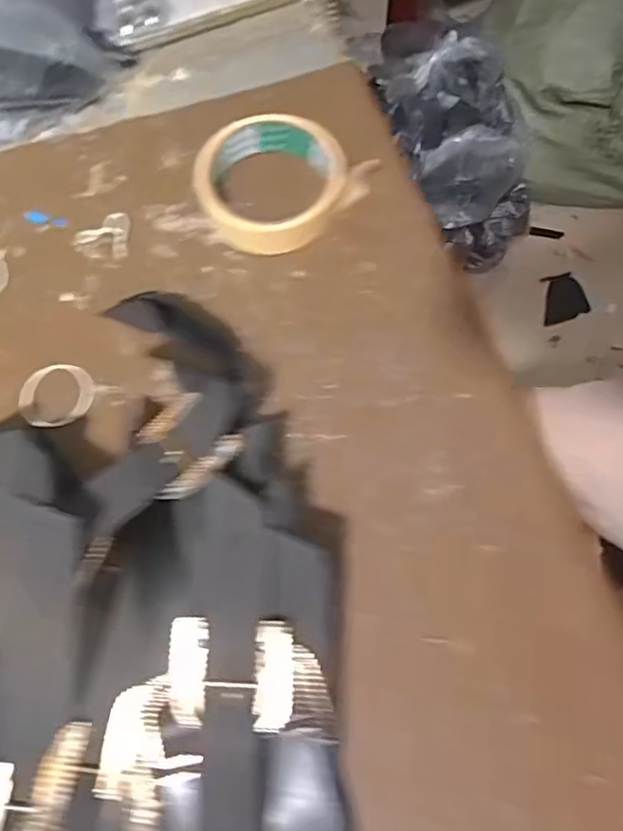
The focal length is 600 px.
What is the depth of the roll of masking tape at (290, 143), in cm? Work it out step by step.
Endpoints: (191, 182), (347, 182)
Actual size ≈ 10.1 cm
Size in pixels = 347 - 191 = 156 px
Depth = focal length * actual size / size in pixels = 600 * 10.1 / 156 = 38.8 cm
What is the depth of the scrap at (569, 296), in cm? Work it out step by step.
Endpoints: (566, 272), (566, 322)
Actual size ≈ 9.6 cm
Size in pixels = 322 - 272 = 50 px
Depth = focal length * actual size / size in pixels = 600 * 9.6 / 50 = 115.2 cm
